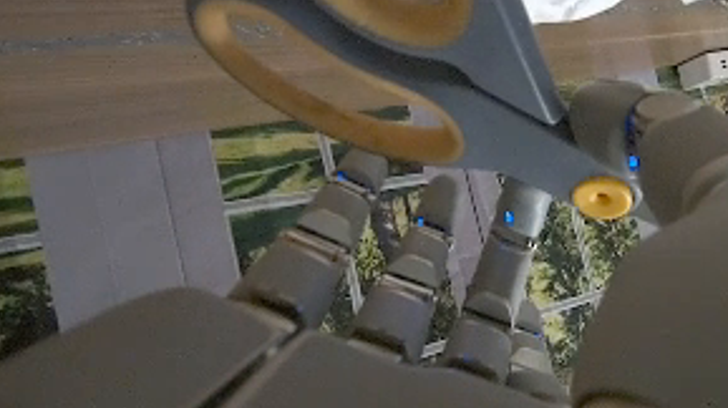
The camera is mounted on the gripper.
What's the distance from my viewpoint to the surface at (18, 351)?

62.9 cm

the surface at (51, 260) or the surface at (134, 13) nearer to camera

The surface at (134, 13)

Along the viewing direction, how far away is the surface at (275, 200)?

70.4 cm

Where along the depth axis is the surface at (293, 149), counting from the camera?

72.0 cm

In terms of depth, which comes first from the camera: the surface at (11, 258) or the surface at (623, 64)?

The surface at (11, 258)

